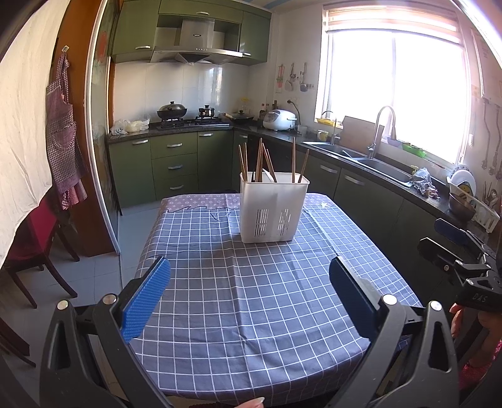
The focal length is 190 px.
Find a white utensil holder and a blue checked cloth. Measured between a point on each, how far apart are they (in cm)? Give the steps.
White utensil holder: pixel (270, 207), depth ≈ 40.8 cm
Blue checked cloth: pixel (244, 322), depth ≈ 27.4 cm
Offset across the image ≈ 19.3 cm
Depth offset = 40.8 - 27.4 = 13.4 cm
Distance = √(offset across the image² + depth offset²) = √(19.3² + 13.4²) = 23.5 cm
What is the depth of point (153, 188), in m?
1.74
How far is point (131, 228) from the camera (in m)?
1.53
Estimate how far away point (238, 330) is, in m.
0.26
